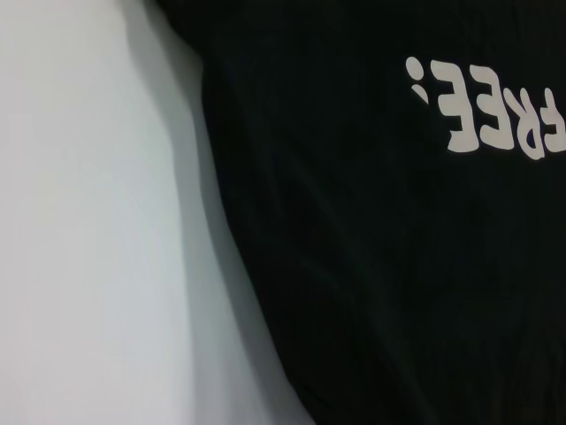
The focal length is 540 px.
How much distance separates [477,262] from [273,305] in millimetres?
135

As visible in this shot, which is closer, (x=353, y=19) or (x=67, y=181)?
(x=67, y=181)

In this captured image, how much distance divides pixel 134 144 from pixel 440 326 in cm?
16.2

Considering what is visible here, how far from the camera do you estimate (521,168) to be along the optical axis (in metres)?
0.343

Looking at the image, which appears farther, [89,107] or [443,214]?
[443,214]

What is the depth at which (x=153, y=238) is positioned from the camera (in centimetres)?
18.5

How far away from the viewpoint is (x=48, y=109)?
176mm

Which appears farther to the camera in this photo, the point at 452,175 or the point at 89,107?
the point at 452,175

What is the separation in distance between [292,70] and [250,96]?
0.110 ft

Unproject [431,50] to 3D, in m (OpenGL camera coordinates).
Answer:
(0.089, 0.096, -0.315)

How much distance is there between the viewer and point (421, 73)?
0.990 feet

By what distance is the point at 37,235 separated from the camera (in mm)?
163

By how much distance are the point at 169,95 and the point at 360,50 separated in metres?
0.114

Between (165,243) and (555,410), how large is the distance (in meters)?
0.236

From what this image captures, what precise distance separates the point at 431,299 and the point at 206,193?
123 millimetres

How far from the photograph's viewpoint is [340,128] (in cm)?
24.7

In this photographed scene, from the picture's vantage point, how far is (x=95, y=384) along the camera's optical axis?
0.161 meters

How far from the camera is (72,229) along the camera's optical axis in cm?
17.0

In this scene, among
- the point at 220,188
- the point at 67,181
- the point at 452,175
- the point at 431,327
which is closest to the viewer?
the point at 67,181

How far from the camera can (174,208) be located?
19.3 centimetres

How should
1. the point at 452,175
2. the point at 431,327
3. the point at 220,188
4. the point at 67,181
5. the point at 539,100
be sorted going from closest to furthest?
the point at 67,181, the point at 220,188, the point at 431,327, the point at 452,175, the point at 539,100

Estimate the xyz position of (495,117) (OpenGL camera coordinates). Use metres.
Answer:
(0.137, 0.062, -0.339)

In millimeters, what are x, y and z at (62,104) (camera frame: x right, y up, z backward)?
(-71, 37, -179)
